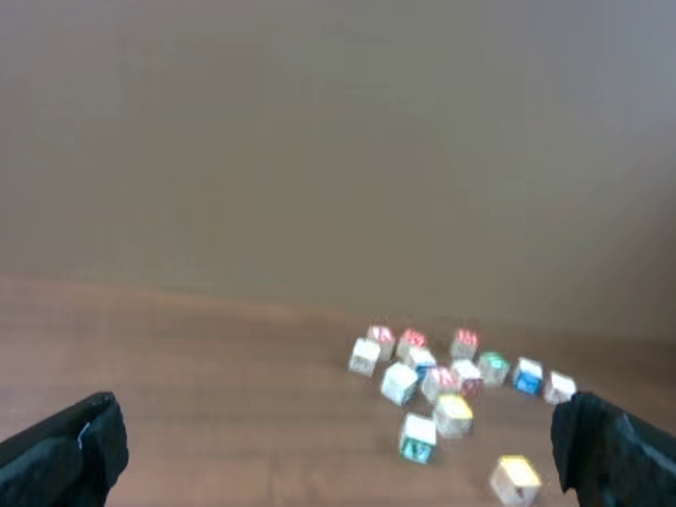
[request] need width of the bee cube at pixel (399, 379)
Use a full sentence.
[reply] From the image, the width of the bee cube at pixel (399, 379) is estimated at 3.9 cm.
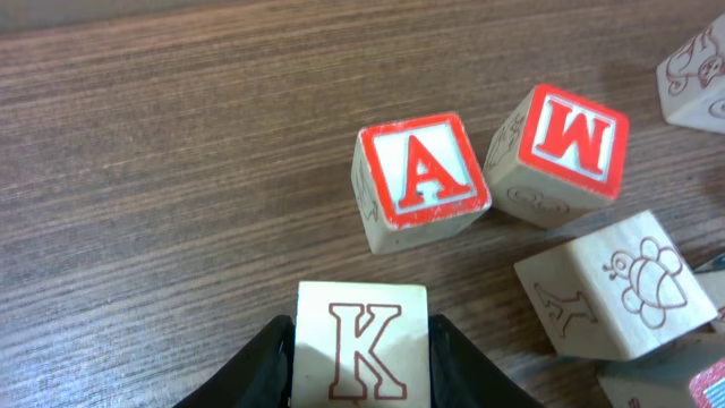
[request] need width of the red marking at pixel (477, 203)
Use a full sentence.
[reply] From the image, the width of the red marking at pixel (477, 203) is estimated at 2.9 cm.
